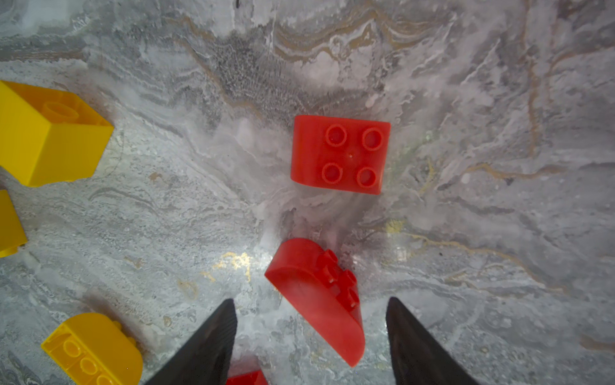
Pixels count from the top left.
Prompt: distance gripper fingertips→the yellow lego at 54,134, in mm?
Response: 152 millimetres

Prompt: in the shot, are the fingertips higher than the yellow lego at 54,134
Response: no

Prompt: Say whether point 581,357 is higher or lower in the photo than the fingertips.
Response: lower

